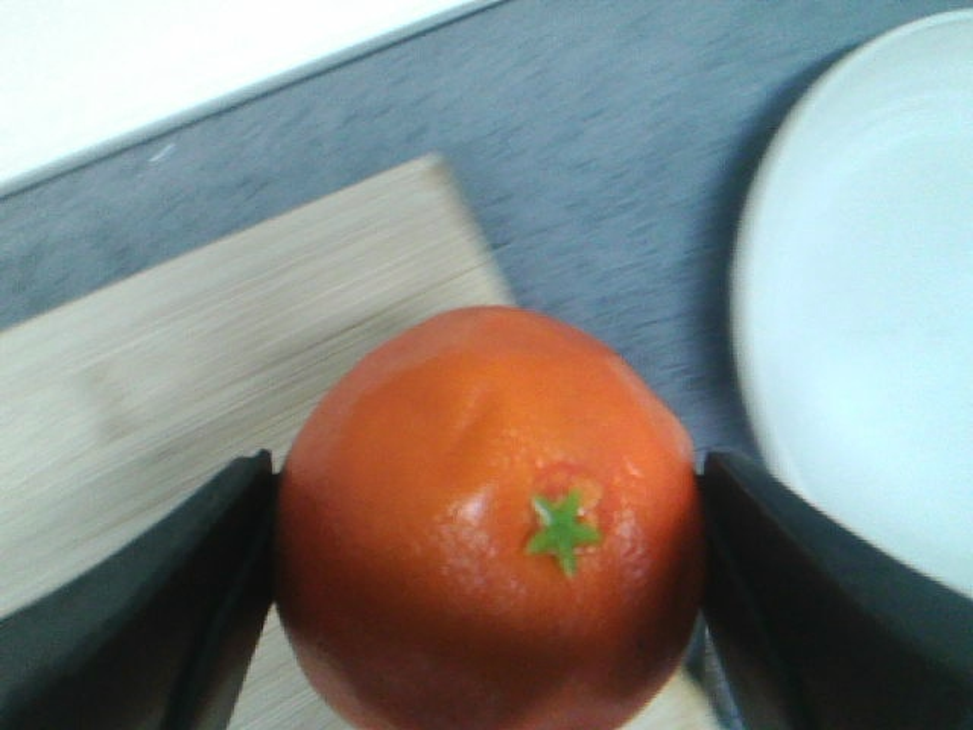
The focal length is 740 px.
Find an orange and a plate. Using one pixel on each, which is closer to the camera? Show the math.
Orange: pixel (491, 528), depth ≈ 8.8 cm
Plate: pixel (853, 285), depth ≈ 24.1 cm
Depths: 8.8 < 24.1
Closer to the camera: orange
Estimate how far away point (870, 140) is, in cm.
24.7
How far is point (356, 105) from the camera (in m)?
0.219
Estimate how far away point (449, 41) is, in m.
0.229
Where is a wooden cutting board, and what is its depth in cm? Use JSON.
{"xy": [190, 365], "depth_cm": 18.2}
